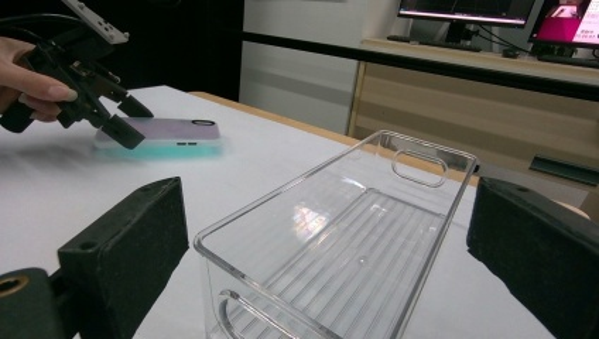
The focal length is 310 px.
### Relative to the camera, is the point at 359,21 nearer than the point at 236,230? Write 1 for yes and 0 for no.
0

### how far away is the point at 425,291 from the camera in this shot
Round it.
about 22 cm

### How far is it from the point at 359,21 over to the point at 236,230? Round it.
about 143 cm

